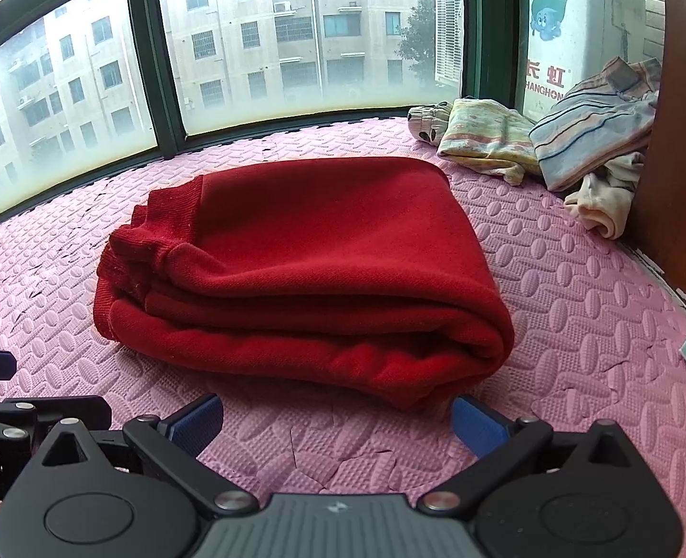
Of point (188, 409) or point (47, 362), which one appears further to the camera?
point (47, 362)

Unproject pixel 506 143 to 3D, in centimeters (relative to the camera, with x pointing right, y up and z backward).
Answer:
(20.7, 17.6, -39.4)

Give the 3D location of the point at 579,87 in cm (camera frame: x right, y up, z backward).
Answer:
(33.7, 28.4, -37.0)

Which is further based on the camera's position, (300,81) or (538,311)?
(300,81)

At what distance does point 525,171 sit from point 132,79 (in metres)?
0.662

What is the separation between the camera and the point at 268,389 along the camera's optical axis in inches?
7.22

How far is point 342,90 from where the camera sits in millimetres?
613

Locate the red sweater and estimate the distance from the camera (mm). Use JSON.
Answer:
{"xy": [308, 266], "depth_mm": 173}

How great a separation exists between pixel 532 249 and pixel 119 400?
1.071 feet

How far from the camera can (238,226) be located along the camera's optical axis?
0.214m

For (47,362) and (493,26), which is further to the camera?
(493,26)

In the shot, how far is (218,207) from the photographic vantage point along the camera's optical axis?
0.214 metres

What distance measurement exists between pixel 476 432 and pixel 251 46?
0.664m

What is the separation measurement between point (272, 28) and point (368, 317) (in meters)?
0.598

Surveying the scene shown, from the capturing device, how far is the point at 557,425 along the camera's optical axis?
0.148 m

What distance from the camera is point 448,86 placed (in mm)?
636

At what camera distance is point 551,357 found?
181mm

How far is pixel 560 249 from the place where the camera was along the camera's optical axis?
267 millimetres
